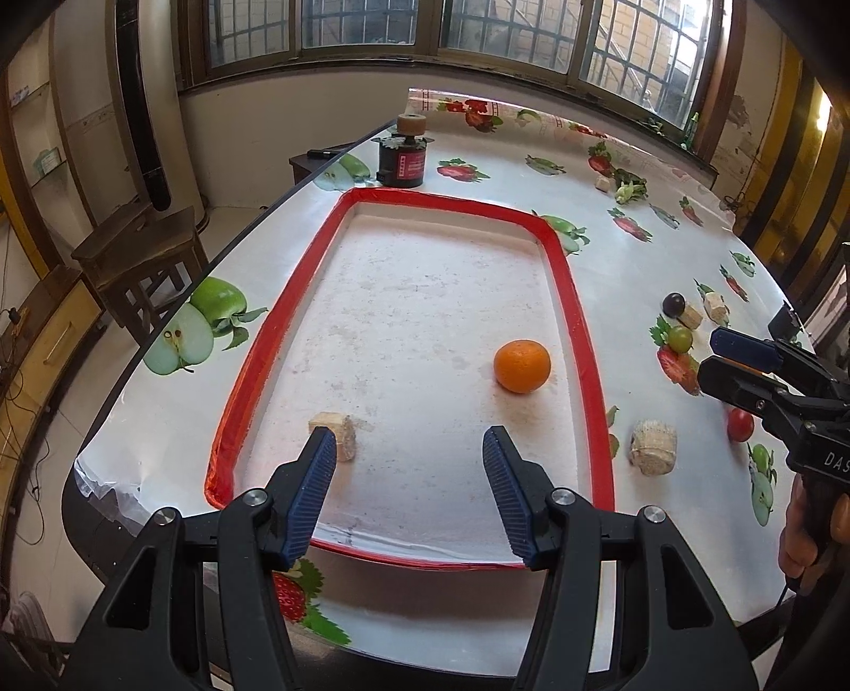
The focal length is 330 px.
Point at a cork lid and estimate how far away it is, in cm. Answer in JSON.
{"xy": [411, 126], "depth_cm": 30.9}
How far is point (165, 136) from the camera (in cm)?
105.1
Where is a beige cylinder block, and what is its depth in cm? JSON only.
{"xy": [654, 447], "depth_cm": 15.4}
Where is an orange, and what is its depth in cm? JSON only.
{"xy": [522, 366], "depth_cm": 18.3}
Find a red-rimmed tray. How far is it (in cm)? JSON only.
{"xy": [577, 319], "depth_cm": 21.8}
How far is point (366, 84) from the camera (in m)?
1.062
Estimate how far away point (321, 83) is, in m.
1.075
